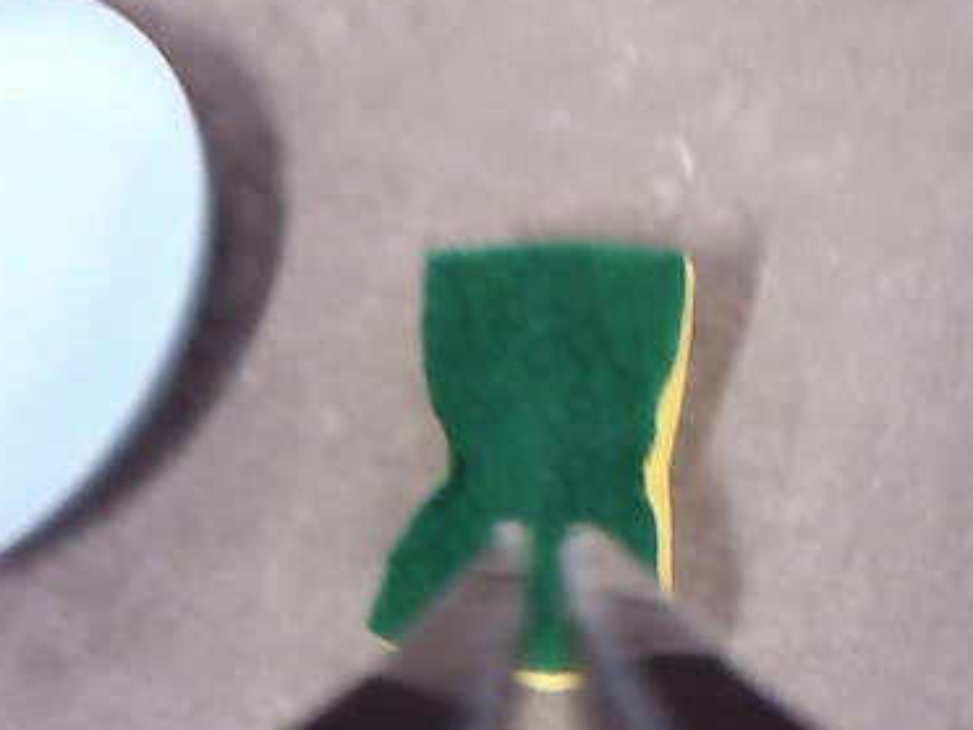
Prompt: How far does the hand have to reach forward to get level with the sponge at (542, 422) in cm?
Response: About 13.3 cm

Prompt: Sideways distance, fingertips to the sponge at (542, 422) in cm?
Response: Left by 0.1 cm

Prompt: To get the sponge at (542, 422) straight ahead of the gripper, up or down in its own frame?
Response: Down

